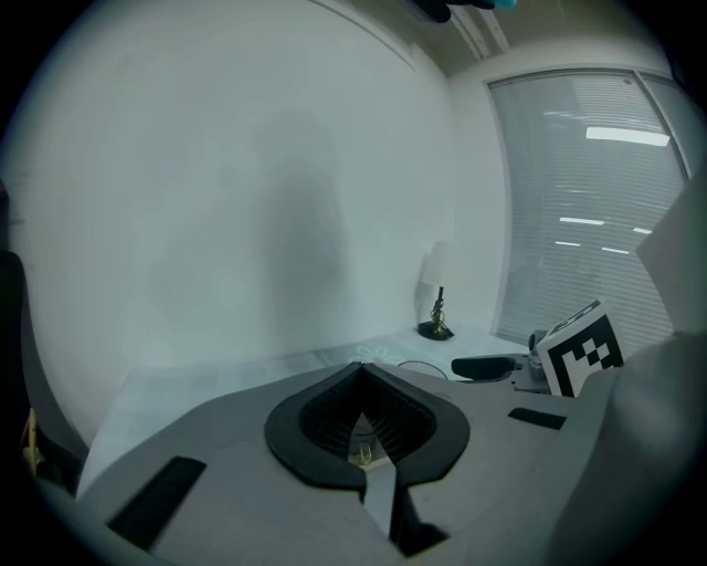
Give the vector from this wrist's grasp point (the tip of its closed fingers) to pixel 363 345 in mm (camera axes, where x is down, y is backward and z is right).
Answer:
(144, -392, 15)

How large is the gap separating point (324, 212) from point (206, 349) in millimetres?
410

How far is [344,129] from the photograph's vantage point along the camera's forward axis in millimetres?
365

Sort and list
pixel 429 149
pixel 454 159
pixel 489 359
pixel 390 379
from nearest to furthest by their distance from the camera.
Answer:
pixel 390 379
pixel 489 359
pixel 429 149
pixel 454 159

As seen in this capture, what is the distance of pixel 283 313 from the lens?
14.43 inches

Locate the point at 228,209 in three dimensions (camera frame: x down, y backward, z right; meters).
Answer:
(-0.141, -0.261, -0.248)

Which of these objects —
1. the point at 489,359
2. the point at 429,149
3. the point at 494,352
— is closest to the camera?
the point at 489,359

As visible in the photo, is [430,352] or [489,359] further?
[430,352]

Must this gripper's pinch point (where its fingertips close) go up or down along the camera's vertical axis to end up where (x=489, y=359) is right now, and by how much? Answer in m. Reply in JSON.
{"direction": "down", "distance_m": 0.049}

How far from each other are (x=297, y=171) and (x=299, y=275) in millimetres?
241

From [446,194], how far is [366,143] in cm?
51.5

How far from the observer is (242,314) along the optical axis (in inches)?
12.23

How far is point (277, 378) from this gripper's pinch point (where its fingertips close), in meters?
0.293

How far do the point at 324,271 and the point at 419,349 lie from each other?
0.388 metres

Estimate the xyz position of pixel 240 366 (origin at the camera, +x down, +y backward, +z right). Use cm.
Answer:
(18.6, -30.2, -25.7)

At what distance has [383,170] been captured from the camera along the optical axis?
0.471 metres

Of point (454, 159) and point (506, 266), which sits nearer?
point (506, 266)

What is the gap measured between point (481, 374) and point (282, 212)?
0.443 m

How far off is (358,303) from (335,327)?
100mm

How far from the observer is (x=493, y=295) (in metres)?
0.672

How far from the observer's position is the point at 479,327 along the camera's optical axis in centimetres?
71.2

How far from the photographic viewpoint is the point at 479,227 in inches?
28.04

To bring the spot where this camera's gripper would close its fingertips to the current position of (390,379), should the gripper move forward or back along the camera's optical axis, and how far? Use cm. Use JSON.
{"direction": "back", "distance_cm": 2.8}

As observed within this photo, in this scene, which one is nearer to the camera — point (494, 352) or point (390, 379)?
point (390, 379)

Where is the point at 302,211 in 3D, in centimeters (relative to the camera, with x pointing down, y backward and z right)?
(-16.1, -35.2, -12.4)

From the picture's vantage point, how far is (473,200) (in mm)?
724

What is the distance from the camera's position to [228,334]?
11.61 inches
